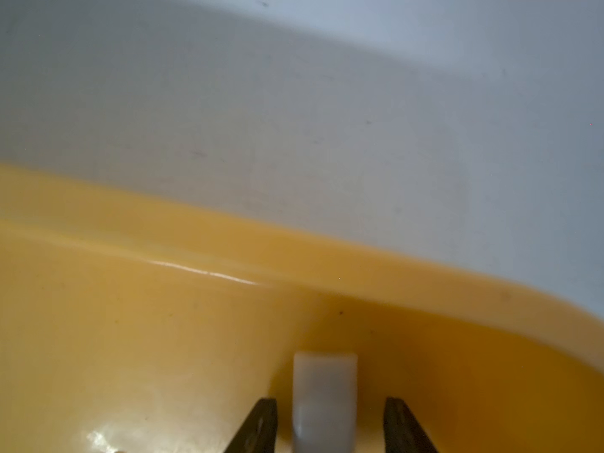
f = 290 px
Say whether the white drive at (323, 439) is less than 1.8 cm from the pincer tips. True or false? true
